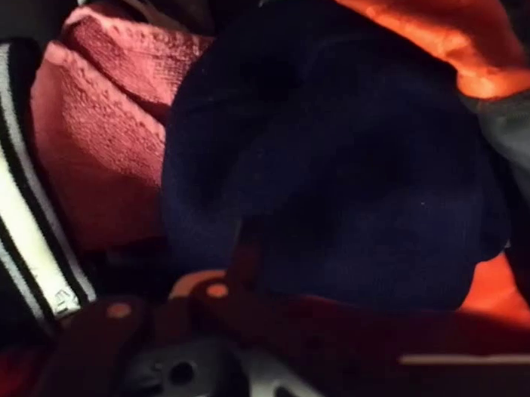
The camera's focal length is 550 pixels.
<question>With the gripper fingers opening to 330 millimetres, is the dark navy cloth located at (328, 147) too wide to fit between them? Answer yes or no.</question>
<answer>No</answer>
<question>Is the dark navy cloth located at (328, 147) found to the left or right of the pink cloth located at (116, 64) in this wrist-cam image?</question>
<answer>Right</answer>
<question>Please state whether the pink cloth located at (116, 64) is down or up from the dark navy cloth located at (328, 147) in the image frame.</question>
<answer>Up</answer>
